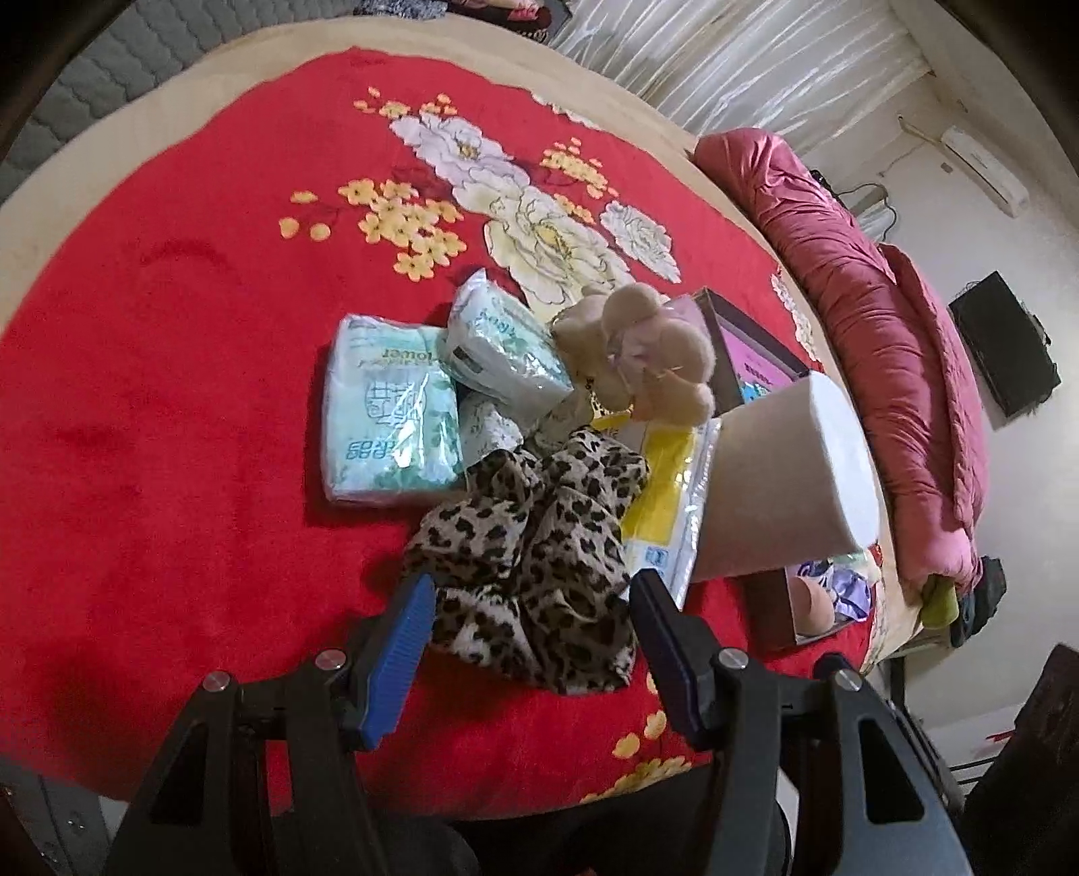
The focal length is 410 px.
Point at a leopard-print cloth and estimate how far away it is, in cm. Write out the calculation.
Pixel: (533, 559)
Opposite edges: (406, 547), (625, 564)
Size in the image = sqrt((625 - 406)^2 + (564 - 547)^2) = 220 px
Actual size ≈ 7.2 cm
Distance = focal length * actual size / size in the image = 410 * 7.2 / 220 = 13.4 cm
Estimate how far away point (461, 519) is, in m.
0.132
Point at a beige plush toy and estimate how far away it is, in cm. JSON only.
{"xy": [648, 350], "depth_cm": 16.6}
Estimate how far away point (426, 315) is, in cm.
20.3
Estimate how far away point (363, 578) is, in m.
0.142
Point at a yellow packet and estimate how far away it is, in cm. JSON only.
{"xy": [665, 492], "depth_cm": 15.7}
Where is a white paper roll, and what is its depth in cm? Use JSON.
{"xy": [783, 472], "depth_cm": 14.6}
